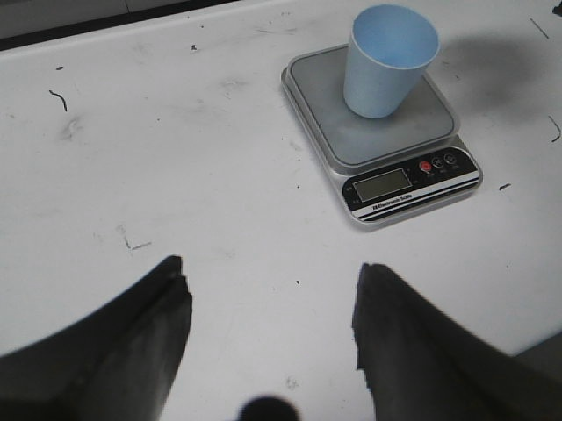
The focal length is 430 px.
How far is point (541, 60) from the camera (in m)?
0.54
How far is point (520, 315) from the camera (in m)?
0.38
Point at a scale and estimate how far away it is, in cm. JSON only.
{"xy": [400, 166], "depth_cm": 42.2}
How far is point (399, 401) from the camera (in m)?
0.09
